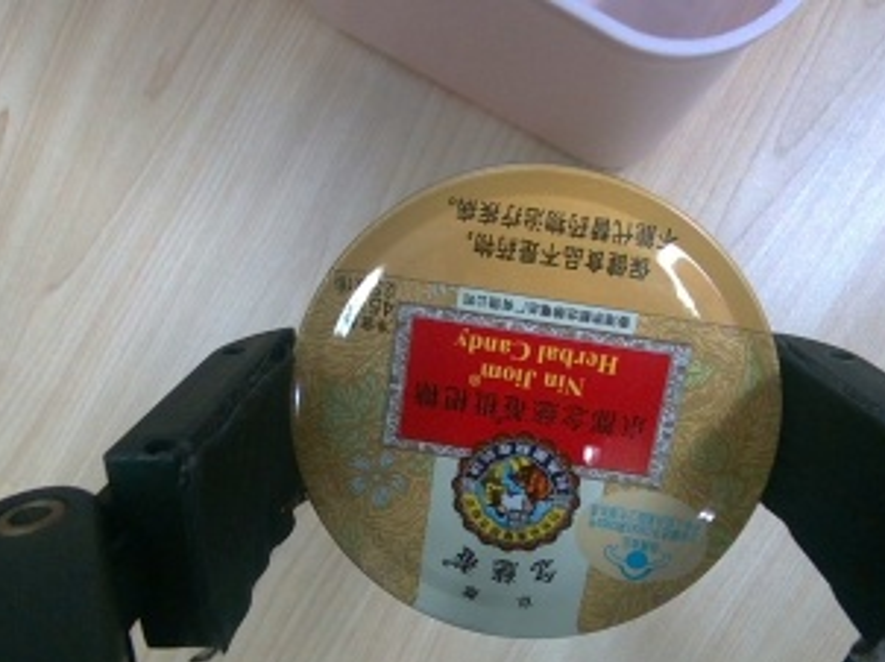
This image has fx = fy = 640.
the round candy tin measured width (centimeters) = 7
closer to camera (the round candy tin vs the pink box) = round candy tin
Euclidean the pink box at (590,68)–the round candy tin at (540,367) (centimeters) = 10
